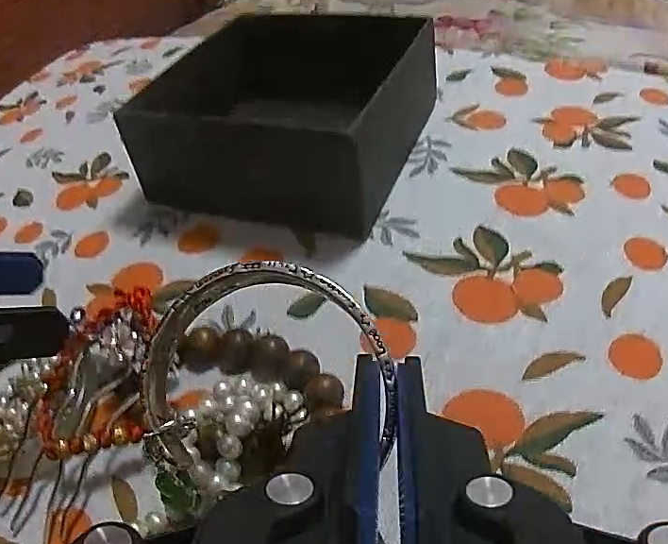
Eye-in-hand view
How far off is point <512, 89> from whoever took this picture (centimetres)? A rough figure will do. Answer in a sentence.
It's about 34cm away.
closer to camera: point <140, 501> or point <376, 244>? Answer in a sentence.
Point <140, 501> sits closer.
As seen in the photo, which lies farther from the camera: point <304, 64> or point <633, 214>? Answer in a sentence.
That would be point <304, 64>.
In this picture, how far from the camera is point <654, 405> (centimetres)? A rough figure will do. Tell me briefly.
Depth: 18cm.
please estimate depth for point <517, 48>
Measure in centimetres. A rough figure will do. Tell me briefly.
Depth: 104cm.
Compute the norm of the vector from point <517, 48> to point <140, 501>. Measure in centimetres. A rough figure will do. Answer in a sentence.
It's about 109cm.
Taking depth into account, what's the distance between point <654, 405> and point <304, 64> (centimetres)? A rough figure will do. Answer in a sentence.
I get 27cm.
